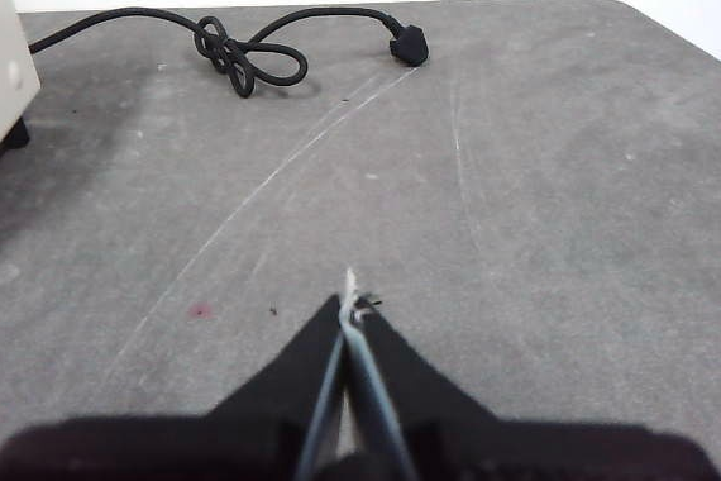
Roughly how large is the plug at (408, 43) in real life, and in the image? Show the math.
Real size ≈ 3.5 cm
Opposite edges: (398, 34), (426, 59)
Size in the image = √((426 - 398)² + (59 - 34)²) = 38 px
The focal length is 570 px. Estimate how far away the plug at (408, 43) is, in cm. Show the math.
Distance = focal length × real size / size in the image = 570 × 3.5 / 38 = 52.5 cm
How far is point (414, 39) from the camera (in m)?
0.536
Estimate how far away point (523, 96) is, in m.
0.490
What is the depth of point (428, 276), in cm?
30.4
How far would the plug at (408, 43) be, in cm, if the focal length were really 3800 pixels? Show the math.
Distance = focal length × real size / size in the image = 3800 × 3.5 / 38 = 350.0 cm
